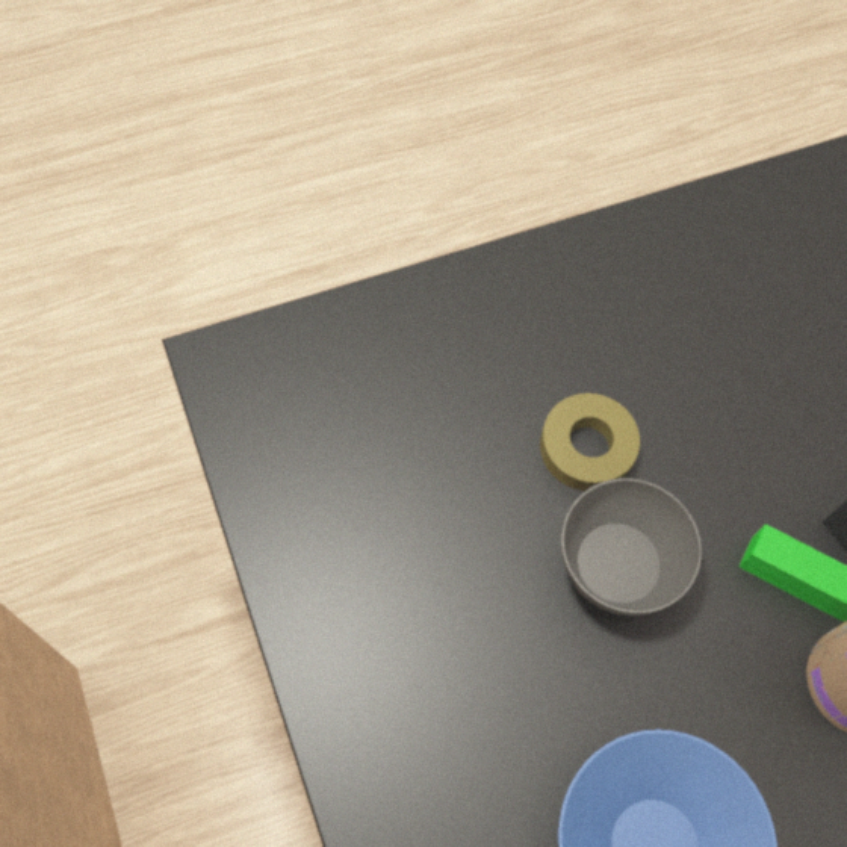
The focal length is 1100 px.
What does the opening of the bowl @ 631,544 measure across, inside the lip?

~9 cm.

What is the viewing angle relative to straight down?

~24°.

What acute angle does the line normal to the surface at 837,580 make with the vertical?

~0°.

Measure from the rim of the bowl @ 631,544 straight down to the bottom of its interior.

~4 cm.

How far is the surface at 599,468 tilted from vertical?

~90°.

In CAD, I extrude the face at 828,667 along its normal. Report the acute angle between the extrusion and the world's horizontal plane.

~0°.

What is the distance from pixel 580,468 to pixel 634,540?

~6 cm.

